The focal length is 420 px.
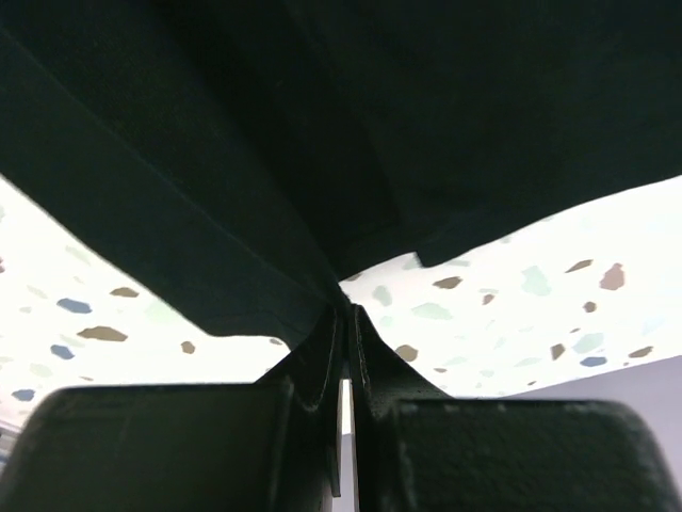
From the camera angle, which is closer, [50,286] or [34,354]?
[50,286]

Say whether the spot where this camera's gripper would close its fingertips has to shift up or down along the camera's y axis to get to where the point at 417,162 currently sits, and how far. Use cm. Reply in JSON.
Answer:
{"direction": "up", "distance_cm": 5.4}

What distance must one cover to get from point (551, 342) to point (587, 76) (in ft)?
0.52

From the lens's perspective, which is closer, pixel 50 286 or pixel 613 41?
pixel 613 41

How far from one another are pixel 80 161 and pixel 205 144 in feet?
0.16

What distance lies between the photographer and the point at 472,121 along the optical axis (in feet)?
0.47

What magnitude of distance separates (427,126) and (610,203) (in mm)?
86

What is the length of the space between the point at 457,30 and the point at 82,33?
4.28 inches

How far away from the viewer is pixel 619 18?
0.12 m

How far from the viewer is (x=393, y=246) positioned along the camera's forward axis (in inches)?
7.09

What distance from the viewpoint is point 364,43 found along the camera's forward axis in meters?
0.12

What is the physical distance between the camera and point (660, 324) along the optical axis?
0.23 metres

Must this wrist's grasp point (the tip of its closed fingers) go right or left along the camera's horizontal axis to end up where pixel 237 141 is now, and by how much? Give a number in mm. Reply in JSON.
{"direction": "left", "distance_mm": 38}

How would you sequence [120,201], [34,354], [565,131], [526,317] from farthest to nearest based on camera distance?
[34,354] → [526,317] → [120,201] → [565,131]

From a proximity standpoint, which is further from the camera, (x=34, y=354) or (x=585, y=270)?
(x=34, y=354)

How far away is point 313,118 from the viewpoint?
140mm

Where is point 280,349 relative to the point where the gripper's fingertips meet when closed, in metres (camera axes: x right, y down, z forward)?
(-0.039, 0.033, 0.095)

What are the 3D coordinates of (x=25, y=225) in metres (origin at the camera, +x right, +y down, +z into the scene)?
(-0.137, -0.016, 0.174)

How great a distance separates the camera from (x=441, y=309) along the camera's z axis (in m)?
0.22

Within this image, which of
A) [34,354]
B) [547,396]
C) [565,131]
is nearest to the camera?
[565,131]

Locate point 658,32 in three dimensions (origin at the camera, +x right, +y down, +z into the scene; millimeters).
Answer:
(91, -68, 122)

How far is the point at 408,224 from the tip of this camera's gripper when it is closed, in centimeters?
4.6

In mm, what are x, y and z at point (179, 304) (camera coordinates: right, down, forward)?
(-86, 21, 210)

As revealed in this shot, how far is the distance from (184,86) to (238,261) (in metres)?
0.08

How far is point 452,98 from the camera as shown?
0.14 meters

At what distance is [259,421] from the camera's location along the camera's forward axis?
1.28 inches

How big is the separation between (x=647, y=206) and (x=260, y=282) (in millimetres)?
169
